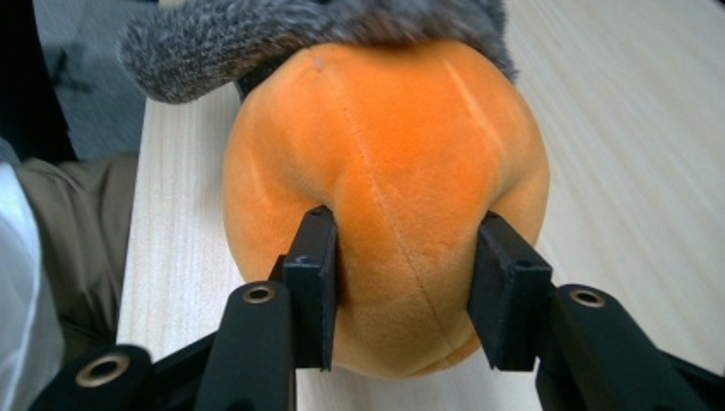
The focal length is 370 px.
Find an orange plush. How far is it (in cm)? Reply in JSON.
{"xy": [385, 132], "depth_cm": 8.3}
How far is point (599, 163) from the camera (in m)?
0.26
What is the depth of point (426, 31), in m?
0.09
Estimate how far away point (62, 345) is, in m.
0.25
